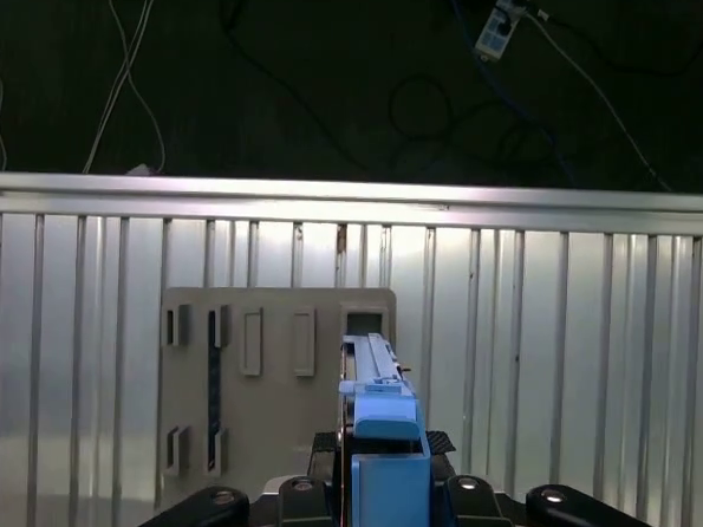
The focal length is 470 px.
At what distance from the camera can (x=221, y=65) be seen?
4.225ft

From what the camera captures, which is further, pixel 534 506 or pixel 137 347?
pixel 137 347

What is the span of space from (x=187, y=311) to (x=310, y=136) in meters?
0.956

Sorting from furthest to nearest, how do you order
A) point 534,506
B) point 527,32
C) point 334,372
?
point 527,32 > point 334,372 > point 534,506

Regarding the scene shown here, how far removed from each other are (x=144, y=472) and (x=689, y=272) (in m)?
0.527

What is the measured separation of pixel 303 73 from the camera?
1.282 m

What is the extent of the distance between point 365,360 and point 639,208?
350 millimetres

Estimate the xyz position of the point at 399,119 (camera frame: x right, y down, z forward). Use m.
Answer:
(0.131, -0.388, 1.276)

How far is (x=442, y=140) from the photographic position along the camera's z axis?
1274mm

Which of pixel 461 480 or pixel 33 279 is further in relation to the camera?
pixel 33 279

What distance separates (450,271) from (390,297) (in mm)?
60

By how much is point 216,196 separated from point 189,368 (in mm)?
156

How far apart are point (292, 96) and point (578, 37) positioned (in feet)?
2.586

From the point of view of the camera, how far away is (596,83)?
126.9 centimetres

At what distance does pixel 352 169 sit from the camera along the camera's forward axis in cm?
128.0

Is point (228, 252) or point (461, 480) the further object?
point (228, 252)

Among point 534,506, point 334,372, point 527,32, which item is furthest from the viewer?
point 527,32

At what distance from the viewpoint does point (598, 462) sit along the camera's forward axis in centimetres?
41.7

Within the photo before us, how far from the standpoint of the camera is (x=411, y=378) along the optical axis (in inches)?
16.32

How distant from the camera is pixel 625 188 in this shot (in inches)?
50.00

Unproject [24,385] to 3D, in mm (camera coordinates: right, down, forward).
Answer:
(-303, 113, 424)

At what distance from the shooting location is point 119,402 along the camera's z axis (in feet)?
1.392

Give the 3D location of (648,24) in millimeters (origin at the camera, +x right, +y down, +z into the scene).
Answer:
(800, -646, 1271)
